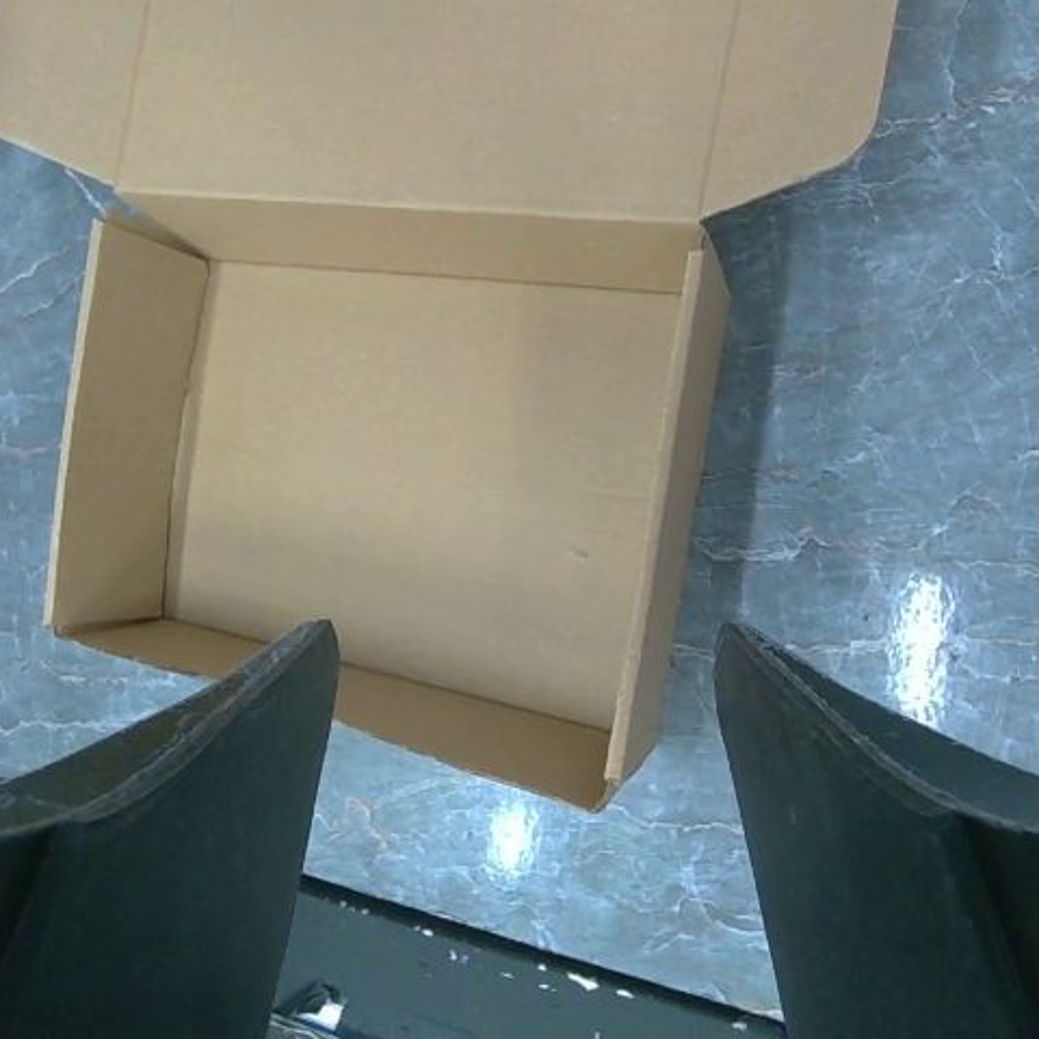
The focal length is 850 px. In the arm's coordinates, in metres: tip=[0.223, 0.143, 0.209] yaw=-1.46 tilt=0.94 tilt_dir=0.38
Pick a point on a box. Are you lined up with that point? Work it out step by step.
Box: at (401, 325)
Where the gripper would land if it went straight down: (702, 586)
Offset right in the image ≈ -0.131 m
Offset up in the image ≈ 0.114 m
Image right, in the arm's axes = (cos(yaw), sin(yaw)) = (cos(-1.46), sin(-1.46)) = (0.111, -0.994)
Image up, in the arm's axes = (-sin(yaw), cos(yaw)) = (0.994, 0.111)
Move = offset right × image right + offset up × image up = -0.131 × (0.111, -0.994) + 0.114 × (0.994, 0.111) = (0.099, 0.143) m
Target = tip + move = (0.223, 0.143) + (0.099, 0.143) = (0.322, 0.286) m
Distance to move = √(0.099² + 0.143²) = 0.174 m
Lined up (within 0.02 m)? 0.174 ≥ 0.02, so no
